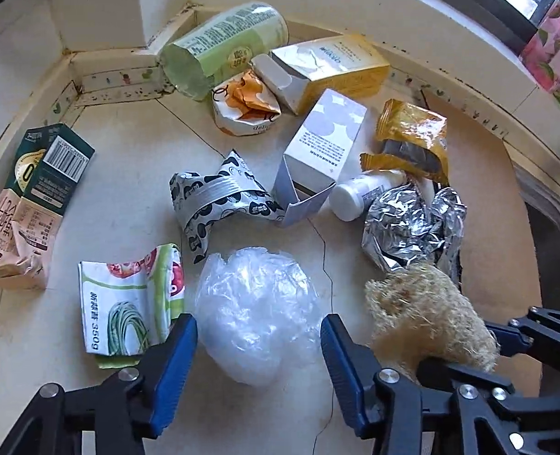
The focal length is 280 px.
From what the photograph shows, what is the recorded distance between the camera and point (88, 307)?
0.375 feet

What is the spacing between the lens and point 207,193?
5.67 inches

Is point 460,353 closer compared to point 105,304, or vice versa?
point 460,353

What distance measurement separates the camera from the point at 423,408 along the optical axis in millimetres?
64

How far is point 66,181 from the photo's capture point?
14.6 centimetres

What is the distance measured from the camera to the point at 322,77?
0.195m

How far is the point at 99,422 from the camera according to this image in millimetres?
48

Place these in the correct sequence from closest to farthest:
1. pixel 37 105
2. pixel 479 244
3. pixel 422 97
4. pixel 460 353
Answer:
1. pixel 460 353
2. pixel 37 105
3. pixel 479 244
4. pixel 422 97

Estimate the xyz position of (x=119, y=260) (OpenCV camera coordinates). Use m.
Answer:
(-0.096, 0.019, 0.151)

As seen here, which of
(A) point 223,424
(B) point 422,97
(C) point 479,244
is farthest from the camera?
(B) point 422,97

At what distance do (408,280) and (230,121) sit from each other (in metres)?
0.153

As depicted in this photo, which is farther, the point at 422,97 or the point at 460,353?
the point at 422,97

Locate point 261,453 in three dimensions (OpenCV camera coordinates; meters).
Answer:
(-0.007, 0.126, 0.122)

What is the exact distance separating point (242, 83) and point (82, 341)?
8.15 inches

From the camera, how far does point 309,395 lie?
14.2cm

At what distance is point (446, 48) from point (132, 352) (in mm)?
405

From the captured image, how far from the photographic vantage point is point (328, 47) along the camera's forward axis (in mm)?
215

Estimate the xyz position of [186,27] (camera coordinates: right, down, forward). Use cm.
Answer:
(-8.4, -19.9, 21.7)

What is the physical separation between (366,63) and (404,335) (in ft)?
0.736

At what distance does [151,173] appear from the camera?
7.02 inches

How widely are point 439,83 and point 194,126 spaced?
0.288m

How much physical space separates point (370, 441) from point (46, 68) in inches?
14.80

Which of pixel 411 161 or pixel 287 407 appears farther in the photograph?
pixel 411 161
